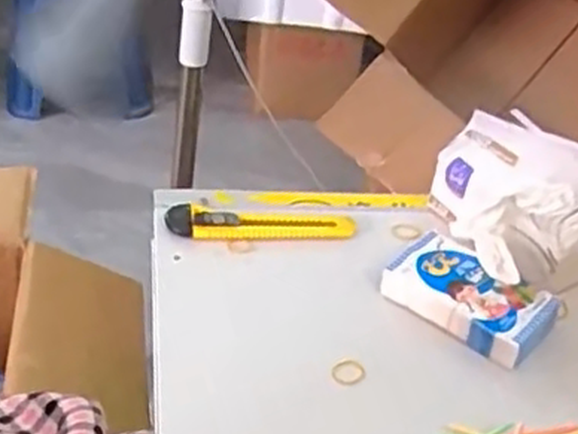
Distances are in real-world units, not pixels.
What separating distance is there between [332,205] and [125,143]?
1303mm

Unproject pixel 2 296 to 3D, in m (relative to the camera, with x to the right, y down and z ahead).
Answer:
(-0.293, 0.081, 0.832)

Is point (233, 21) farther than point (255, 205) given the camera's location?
Yes

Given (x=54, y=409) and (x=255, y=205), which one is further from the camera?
(x=255, y=205)

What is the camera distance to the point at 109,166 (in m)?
1.862

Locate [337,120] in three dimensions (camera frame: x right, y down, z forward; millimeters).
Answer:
(62, -126, 1092)

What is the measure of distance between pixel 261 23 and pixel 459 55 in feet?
2.442

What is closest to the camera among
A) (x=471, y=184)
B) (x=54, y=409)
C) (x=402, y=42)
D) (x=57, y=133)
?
(x=54, y=409)

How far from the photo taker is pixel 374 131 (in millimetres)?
1064

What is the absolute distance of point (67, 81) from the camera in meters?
2.141

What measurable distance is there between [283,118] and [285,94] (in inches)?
2.47

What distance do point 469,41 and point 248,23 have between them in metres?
0.791

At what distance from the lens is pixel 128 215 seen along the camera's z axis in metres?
1.806

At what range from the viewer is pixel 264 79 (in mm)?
2096

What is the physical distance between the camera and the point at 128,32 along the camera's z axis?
2037 millimetres

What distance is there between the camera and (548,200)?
0.594 meters

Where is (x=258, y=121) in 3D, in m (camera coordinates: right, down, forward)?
(-0.078, -0.241, 2.101)

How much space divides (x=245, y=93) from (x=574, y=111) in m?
1.083

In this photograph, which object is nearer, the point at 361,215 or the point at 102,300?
the point at 361,215

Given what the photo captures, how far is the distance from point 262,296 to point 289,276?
2.5cm

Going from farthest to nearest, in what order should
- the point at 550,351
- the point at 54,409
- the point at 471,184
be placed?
the point at 471,184 → the point at 550,351 → the point at 54,409

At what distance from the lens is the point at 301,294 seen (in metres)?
0.615

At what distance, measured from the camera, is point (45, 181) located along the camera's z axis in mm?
1807
